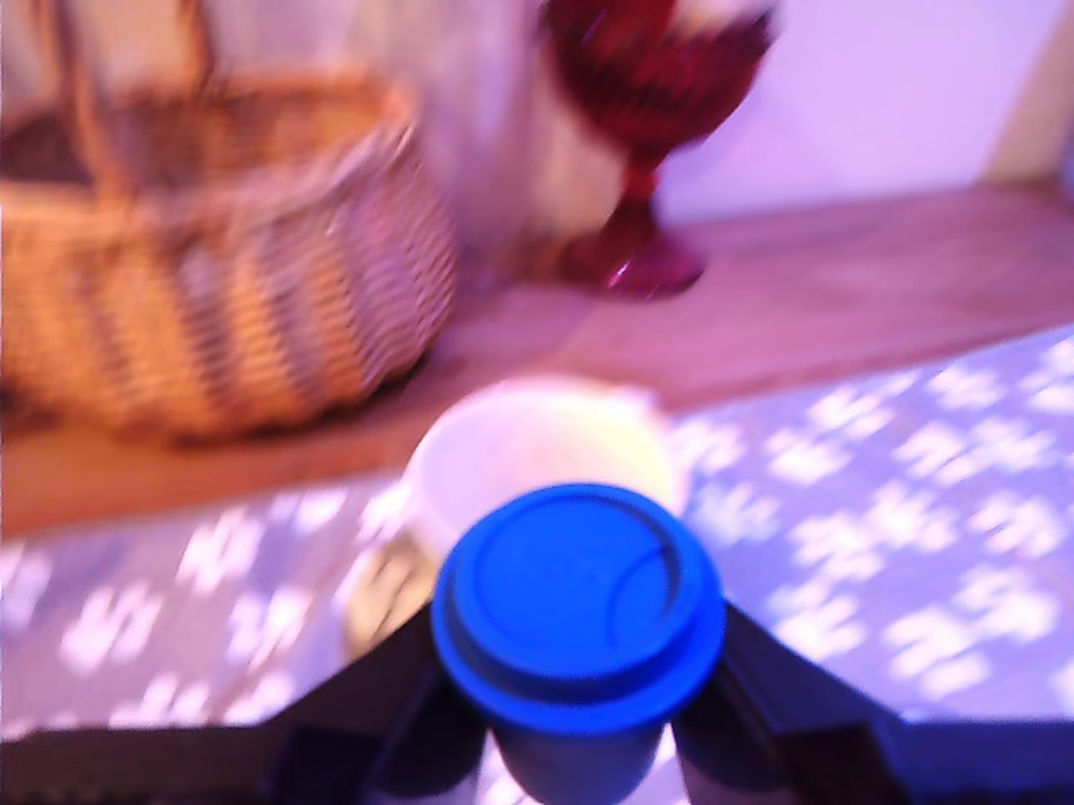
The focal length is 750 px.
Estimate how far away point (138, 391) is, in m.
0.314
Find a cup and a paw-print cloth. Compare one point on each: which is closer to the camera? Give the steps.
Cup: at (579, 599), depth ≈ 9.0 cm
Paw-print cloth: at (885, 519), depth ≈ 31.1 cm
Depths: 9.0 < 31.1
Answer: cup
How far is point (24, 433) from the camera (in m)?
0.360
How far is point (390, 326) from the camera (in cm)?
33.9
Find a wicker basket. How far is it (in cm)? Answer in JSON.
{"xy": [247, 267], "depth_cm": 29.1}
